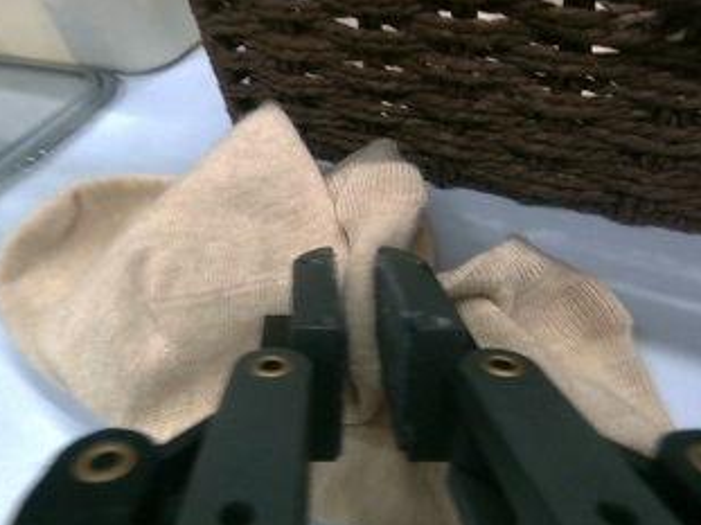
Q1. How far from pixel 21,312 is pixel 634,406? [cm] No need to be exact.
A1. approximately 14 cm

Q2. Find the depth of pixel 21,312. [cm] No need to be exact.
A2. approximately 12 cm

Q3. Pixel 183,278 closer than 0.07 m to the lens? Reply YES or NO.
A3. NO

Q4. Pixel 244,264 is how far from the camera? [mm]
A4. approximately 97 mm

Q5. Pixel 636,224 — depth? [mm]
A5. approximately 144 mm

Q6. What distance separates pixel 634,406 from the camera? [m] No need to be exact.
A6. approximately 0.09 m

